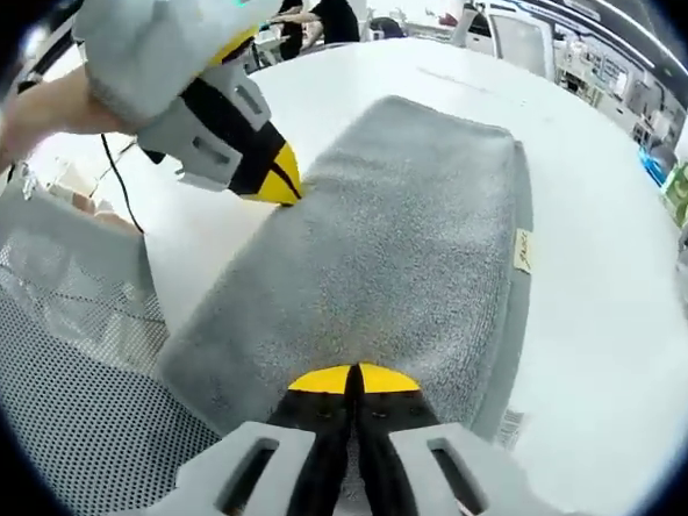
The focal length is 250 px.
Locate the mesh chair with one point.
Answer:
(66, 392)

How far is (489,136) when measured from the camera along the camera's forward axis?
21.2 cm

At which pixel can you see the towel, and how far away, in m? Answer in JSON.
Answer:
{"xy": [405, 241], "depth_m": 0.155}

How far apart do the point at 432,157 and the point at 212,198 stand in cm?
21.6

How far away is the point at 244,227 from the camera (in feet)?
0.61

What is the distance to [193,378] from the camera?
112 millimetres

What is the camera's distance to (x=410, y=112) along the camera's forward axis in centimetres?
24.6

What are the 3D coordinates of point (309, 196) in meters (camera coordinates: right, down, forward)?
(-0.026, -0.047, 0.184)

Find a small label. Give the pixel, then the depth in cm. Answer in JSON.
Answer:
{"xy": [523, 250], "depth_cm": 14.6}

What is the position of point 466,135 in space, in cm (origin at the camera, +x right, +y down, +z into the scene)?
(13.2, -13.2, 21.8)

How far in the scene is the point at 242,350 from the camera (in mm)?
124

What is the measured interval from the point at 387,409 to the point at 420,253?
3.94 inches

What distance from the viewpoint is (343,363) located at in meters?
0.12

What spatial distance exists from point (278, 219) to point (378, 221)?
0.07 meters

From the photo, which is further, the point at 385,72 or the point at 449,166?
the point at 385,72

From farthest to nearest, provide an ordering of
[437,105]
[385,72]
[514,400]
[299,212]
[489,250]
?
[385,72] → [437,105] → [299,212] → [489,250] → [514,400]

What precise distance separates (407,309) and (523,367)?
0.08 meters

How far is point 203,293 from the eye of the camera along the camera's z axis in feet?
0.52

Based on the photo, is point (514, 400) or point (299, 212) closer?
point (514, 400)

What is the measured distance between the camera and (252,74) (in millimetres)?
542
